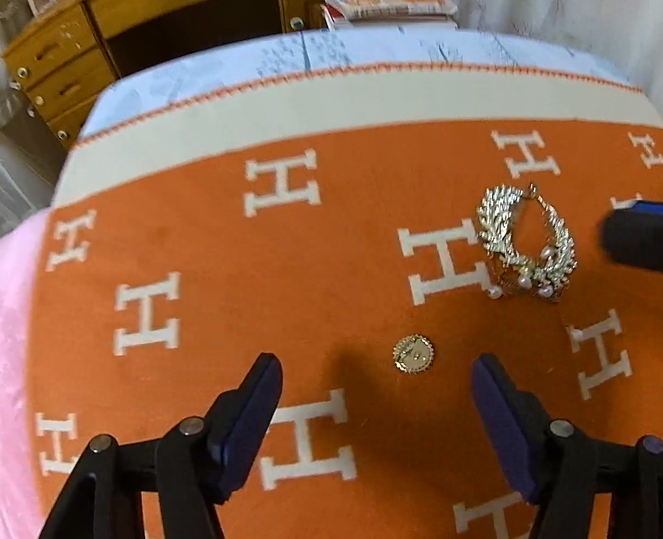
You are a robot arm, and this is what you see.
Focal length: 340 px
The camera is separated from the point at (631, 255) by 8 cm.
The point at (492, 462) is at a depth of 13 cm.
The camera depth at the point at (334, 303) is 17 cm.
distance from the point at (492, 462) to the point at (92, 339) is roughly 24 cm
